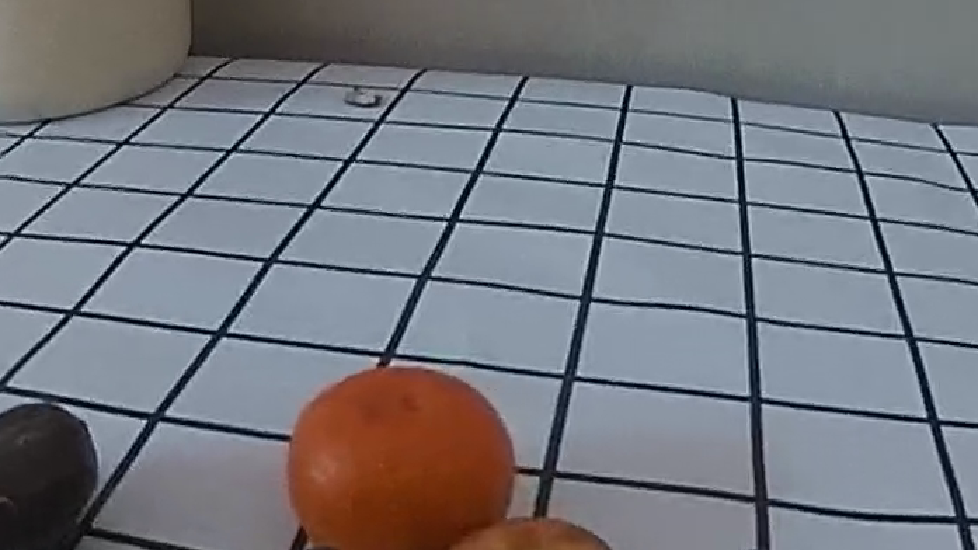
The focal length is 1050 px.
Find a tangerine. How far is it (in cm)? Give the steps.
Location: (399, 458)
Edge pixels: (313, 542), (480, 393)
Apparent span = √((480 − 313)² + (542 − 393)²) = 224 px
True span ≈ 4.2 cm
Distance from the camera = focal length × true span / apparent span = 1050 × 4.2 / 224 = 19.7 cm
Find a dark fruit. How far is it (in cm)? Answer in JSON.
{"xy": [9, 488], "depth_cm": 17.6}
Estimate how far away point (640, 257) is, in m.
0.320
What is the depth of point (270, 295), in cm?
28.7
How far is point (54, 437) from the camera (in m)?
0.187
